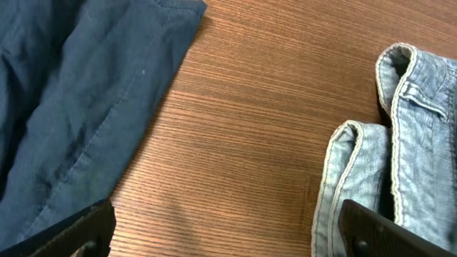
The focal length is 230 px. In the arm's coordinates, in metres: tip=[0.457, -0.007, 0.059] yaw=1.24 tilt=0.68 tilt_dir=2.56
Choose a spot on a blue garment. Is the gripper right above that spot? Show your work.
Blue garment: at (93, 52)
Going straight down, the gripper lands at: (208, 196)
Error right in the image ≈ -0.081 m
Error up in the image ≈ 0.094 m
Image right, in the arm's axes = (cos(yaw), sin(yaw)) = (cos(1.24), sin(1.24)) = (0.325, 0.946)
Image up, in the arm's axes = (-sin(yaw), cos(yaw)) = (-0.946, 0.325)
Move = error right × image right + error up × image up = -0.081 × (0.325, 0.946) + 0.094 × (-0.946, 0.325) = (-0.115, -0.046) m
Target = tip + move = (0.457, -0.007) + (-0.115, -0.046) = (0.342, -0.053) m
Distance to move = √((-0.115)² + (-0.046)²) = 0.124 m
Lined up (within 0.02 m)? 0.124 ≥ 0.02, so no
